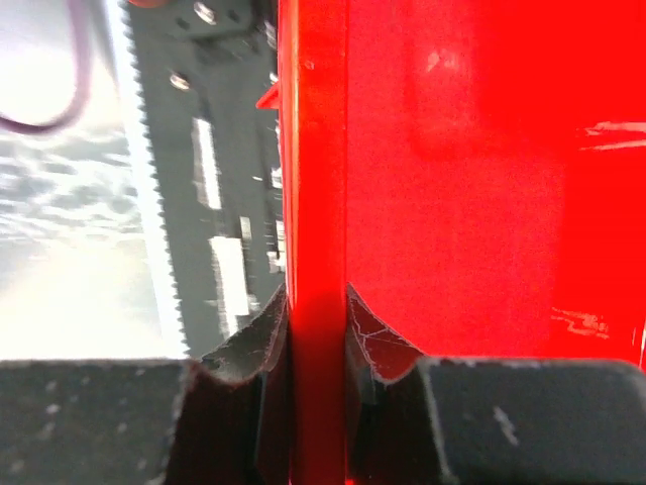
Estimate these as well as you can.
- For this photo, is the spot at pixel (74, 102) or the spot at pixel (66, 354) closer to the camera?
- The spot at pixel (74, 102)
- Give me the depth of the spot at pixel (141, 305). Roughly is fine. Spell it out.
- Thirty-six centimetres
- From where this photo was taken, how far away is the spot at pixel (12, 168)? Roughly is fine. Spell it out.
- Thirty-four centimetres
- How far do you reckon the spot at pixel (66, 354) is from the spot at pixel (106, 139)? Roughly is fine. Spell it out.
- Twenty-two centimetres
- Tell me how far into the scene the spot at pixel (106, 139) sits, measured from the camera. Roughly is fine. Spell it out.
- Thirty-three centimetres
- I want to know how far the spot at pixel (106, 293) is from the camera. Roughly is fine. Spell it out.
- Thirty-six centimetres
- Can you tell how far the spot at pixel (2, 251) is from the camera? Roughly is fine. Spell it out.
- Thirty-six centimetres
